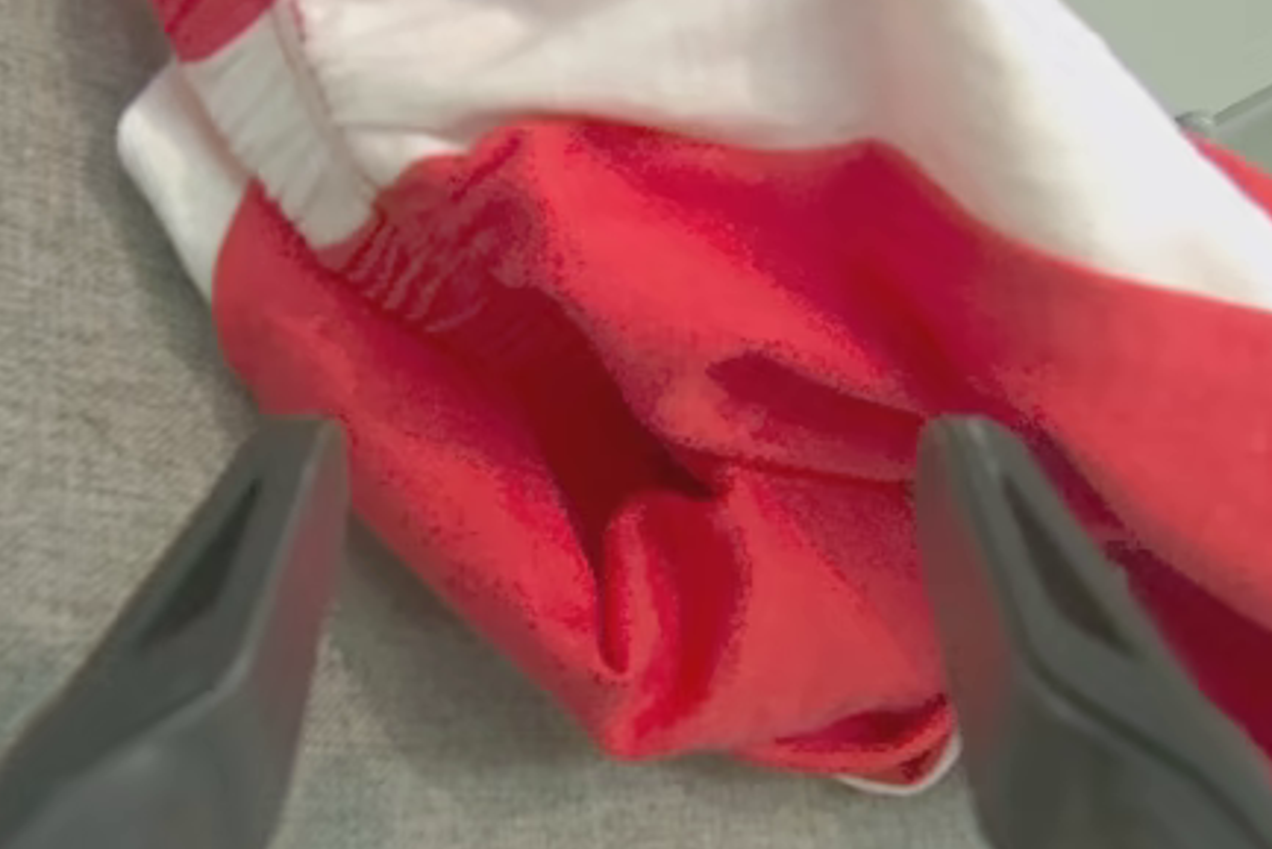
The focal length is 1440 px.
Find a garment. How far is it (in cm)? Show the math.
Position in the image: (659, 177)
Edges: (479, 623), (1074, 21)
Size in the image = √((1074 − 479)² + (623 − 21)²) = 846 px
Actual size ≈ 7.8 cm
Depth = focal length × actual size / size in the image = 1440 × 7.8 / 846 = 13.3 cm
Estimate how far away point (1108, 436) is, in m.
0.138
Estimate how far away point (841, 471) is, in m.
0.146
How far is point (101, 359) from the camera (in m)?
0.144
